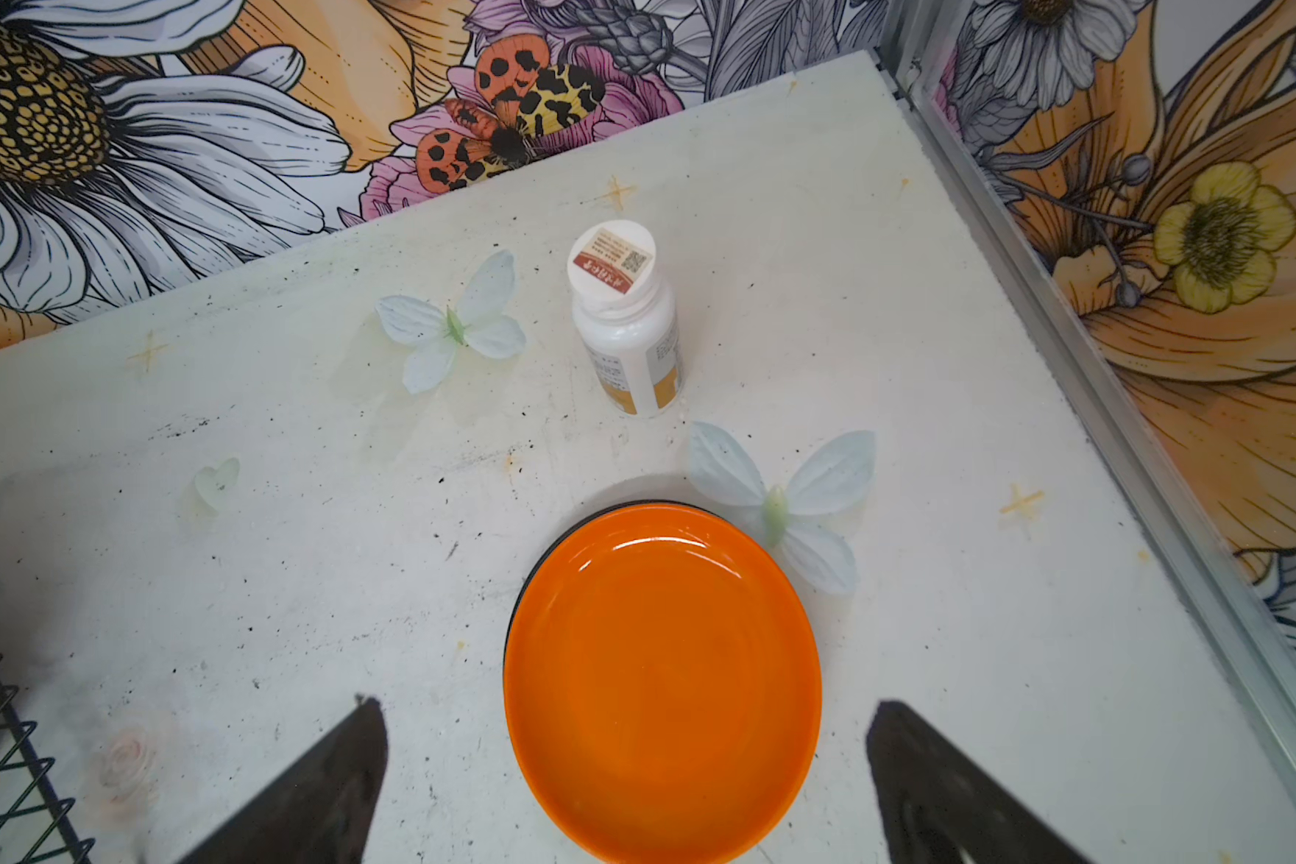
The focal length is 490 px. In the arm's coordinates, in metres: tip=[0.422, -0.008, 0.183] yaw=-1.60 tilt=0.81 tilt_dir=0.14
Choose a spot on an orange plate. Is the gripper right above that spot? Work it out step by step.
Orange plate: pixel (659, 645)
Spot straight below the gripper: (679, 667)
Gap right in the image ~ -0.010 m
Gap up in the image ~ 0.011 m
Image right, in the arm's axes = (cos(yaw), sin(yaw)) = (cos(-1.60), sin(-1.60)) = (-0.029, -1.000)
Image up, in the arm's axes = (-sin(yaw), cos(yaw)) = (1.000, -0.029)
Move = gap right * image right + gap up * image up = -0.010 * (-0.029, -1.000) + 0.011 * (1.000, -0.029) = (0.011, 0.010) m
Target = tip + move = (0.422, -0.008) + (0.011, 0.010) = (0.433, 0.002) m
Distance to move = sqrt(0.011**2 + 0.010**2) = 0.015 m
Lined up (within 0.02 m)? 0.015 < 0.02, so yes
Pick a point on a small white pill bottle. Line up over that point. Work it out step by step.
Small white pill bottle: pixel (625, 301)
Spot straight below the gripper: (679, 667)
Gap right in the image ~ -0.012 m
Gap up in the image ~ 0.138 m
Image right, in the arm's axes = (cos(yaw), sin(yaw)) = (cos(-1.60), sin(-1.60)) = (-0.029, -1.000)
Image up, in the arm's axes = (-sin(yaw), cos(yaw)) = (1.000, -0.029)
Move = gap right * image right + gap up * image up = -0.012 * (-0.029, -1.000) + 0.138 * (1.000, -0.029) = (0.138, 0.008) m
Target = tip + move = (0.422, -0.008) + (0.138, 0.008) = (0.560, 0.000) m
Distance to move = sqrt(0.138**2 + 0.008**2) = 0.138 m
Lined up already (within 0.02 m)? 0.138 >= 0.02, so no
